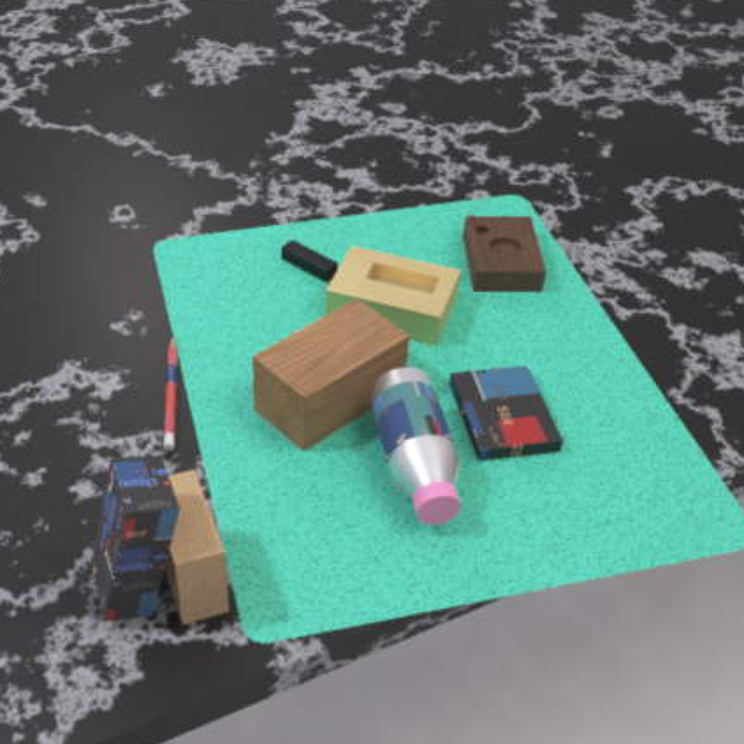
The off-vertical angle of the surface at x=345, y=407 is 0°.
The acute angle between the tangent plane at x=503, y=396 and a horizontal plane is 0°.
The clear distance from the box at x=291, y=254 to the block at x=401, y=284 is 1.0 cm.
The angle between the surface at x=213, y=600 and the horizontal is 90°.
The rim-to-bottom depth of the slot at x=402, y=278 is 1.1 cm.
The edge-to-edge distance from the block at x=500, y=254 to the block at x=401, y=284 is 1.9 cm.
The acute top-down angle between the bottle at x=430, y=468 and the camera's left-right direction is 78°.
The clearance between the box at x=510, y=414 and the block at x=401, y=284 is 4.6 cm.
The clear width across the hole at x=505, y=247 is 3.0 cm.
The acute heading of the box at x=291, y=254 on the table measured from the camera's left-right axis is 38°.
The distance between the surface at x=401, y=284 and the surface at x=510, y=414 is 16.5 cm.
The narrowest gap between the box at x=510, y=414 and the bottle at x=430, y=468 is 2.4 cm.
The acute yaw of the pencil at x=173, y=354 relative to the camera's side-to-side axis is 84°.
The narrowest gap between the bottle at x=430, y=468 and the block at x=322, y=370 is 0.4 cm.
